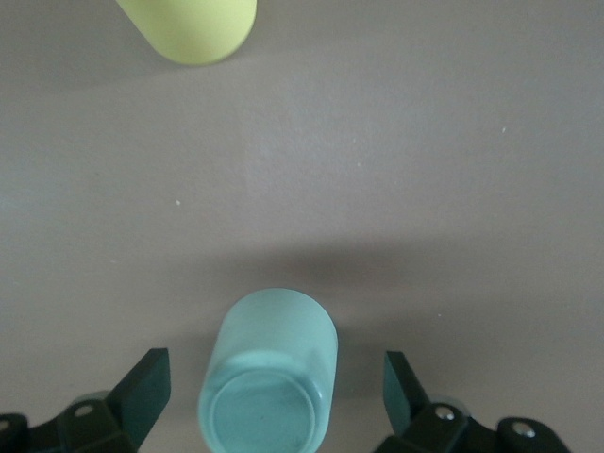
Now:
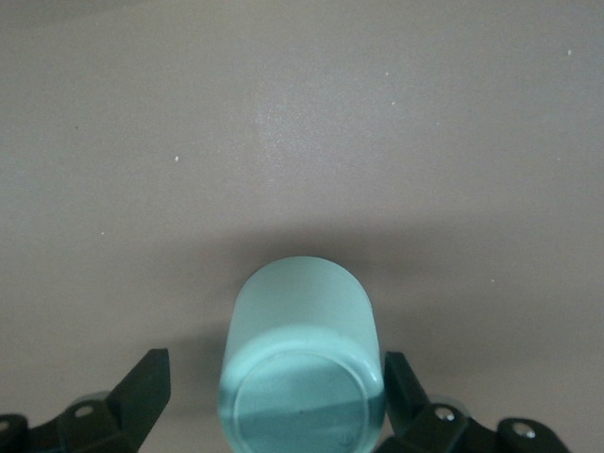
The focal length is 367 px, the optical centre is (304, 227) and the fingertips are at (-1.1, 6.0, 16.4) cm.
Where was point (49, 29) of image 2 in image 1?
[78, 94]
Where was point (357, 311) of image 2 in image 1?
[313, 339]
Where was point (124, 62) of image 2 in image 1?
[138, 123]
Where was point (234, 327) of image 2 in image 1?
[218, 343]
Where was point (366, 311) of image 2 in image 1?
[329, 335]
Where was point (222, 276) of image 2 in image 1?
[214, 297]
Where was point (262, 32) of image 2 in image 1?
[253, 103]
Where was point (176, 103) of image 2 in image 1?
[179, 157]
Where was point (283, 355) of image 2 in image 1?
[249, 373]
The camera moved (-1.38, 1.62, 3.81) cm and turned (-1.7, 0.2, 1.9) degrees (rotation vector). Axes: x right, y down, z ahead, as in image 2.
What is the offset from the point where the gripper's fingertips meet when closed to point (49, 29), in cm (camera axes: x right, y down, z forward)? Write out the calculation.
Same point in image 1: (78, 94)
Lens distortion: small
Without the rotation = (78, 94) rotated by (1.7, -0.2, -1.9) degrees = (69, 89)
Disparity in y = 89 - 29 = 60 px
Pixels from centre = 89 - 227 = -138 px
Depth = (focal length · move down - pixels from centre · move ahead) / disparity = (367 · 1.62 - (-138) · 3.81) / 60 = (594.54 - (-525.78)) / 60 = 1120.32 / 60 = 18.7 cm
Right of the camera ≈ -13.2 cm
Down from the camera ≈ -10.2 cm
From the fingertips = (right, down, depth) - fingertips = (-13.2, -10.2, 18.7) - (-1.1, 6.0, 16.4) = (-12.1, -16.2, 2.3) cm
Would the fingertips close on that exact spot? no
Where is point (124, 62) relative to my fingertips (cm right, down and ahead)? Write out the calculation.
Same point in image 1: (138, 123)
Lens distortion: small
Without the rotation = (138, 123) rotated by (1.7, -0.2, -1.9) degrees = (131, 117)
Disparity in y = 117 - 62 = 55 px
Pixels from centre = 117 - 227 = -110 px
Depth = (focal length · move down - pixels from centre · move ahead) / disparity = (367 · 1.62 - (-110) · 3.81) / 55 = (594.54 - (-419.1)) / 55 = 1013.64 / 55 = 18.4 cm
Right of the camera ≈ -9.2 cm
Down from the camera ≈ -8.4 cm
From the fingertips = (right, down, depth) - fingertips = (-9.2, -8.4, 18.4) - (-1.1, 6.0, 16.4) = (-8.1, -14.4, 2.0) cm
Would the fingertips close on that exact spot? no
